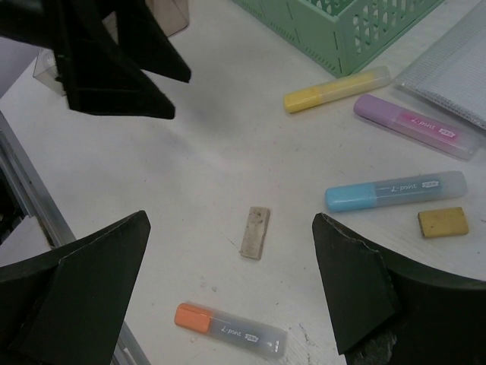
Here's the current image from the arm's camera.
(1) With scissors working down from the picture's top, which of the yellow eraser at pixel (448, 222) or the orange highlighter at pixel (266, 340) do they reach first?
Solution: the yellow eraser
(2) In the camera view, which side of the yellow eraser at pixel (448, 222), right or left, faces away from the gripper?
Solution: right
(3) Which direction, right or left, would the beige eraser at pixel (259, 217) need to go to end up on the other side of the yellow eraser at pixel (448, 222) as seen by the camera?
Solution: right
